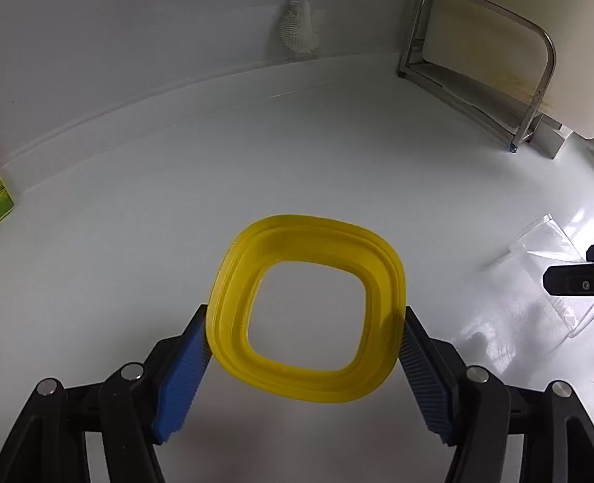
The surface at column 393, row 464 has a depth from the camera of 5.2 inches.
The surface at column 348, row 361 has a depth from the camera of 6.6 inches.
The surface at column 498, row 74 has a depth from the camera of 11.8 inches.
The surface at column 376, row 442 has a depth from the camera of 5.5 inches.
